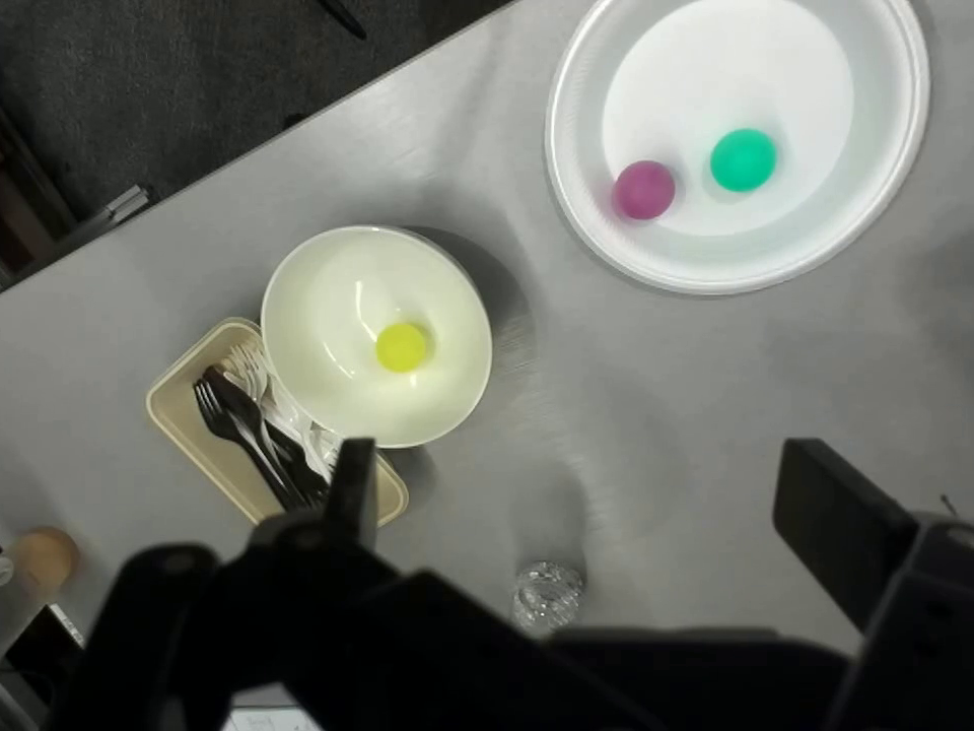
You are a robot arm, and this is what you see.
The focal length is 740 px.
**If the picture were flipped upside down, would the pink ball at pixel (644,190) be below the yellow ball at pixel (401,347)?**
yes

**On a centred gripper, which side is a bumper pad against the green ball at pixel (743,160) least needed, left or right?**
left

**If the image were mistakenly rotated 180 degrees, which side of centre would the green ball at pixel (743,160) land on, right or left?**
left

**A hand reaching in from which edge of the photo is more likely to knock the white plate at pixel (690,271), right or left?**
right

